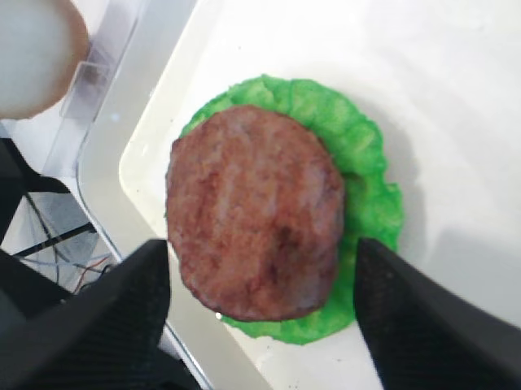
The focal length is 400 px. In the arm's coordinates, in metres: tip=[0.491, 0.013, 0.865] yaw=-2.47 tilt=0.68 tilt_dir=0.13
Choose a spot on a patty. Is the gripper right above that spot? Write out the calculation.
Patty: at (256, 197)
Going straight down, the gripper lands at: (295, 251)
Error right in the picture ≈ -0.013 m
Error up in the picture ≈ 0.018 m
Picture right, in the arm's axes = (cos(yaw), sin(yaw)) = (cos(-2.47), sin(-2.47)) = (-0.783, -0.622)
Picture up, in the arm's axes = (-sin(yaw), cos(yaw)) = (0.622, -0.783)
Move = error right × picture right + error up × picture up = -0.013 × (-0.783, -0.622) + 0.018 × (0.622, -0.783) = (0.021, -0.006) m
Goal = tip + move = (0.491, 0.013) + (0.021, -0.006) = (0.512, 0.007) m
Length of the move = √(0.021² + (-0.006)²) = 0.022 m
Lined up (within 0.02 m)? 0.022 ≥ 0.02, so no
